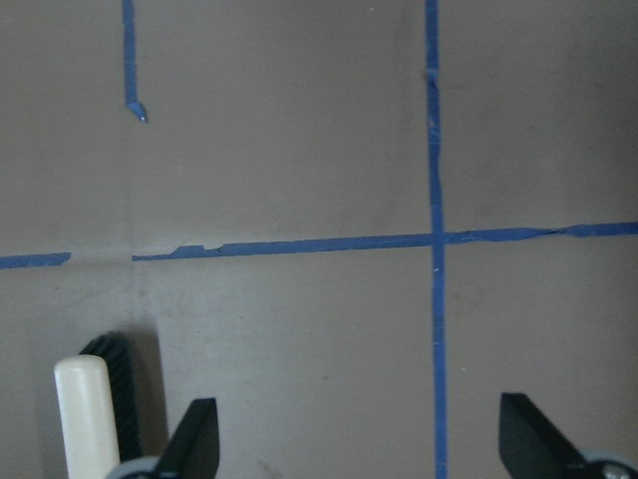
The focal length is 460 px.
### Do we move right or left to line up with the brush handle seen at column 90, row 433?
left

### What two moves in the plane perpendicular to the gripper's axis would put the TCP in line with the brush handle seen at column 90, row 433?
left 191 mm / down 113 mm

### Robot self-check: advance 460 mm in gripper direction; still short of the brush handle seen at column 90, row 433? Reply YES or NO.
NO

